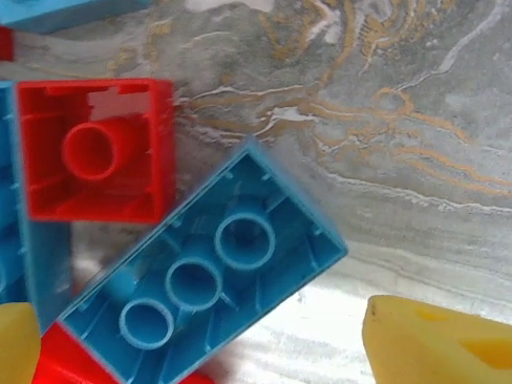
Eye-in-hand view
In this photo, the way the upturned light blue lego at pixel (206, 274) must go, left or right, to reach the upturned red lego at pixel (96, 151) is left.
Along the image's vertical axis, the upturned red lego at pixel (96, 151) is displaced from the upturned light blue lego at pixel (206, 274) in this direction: up.
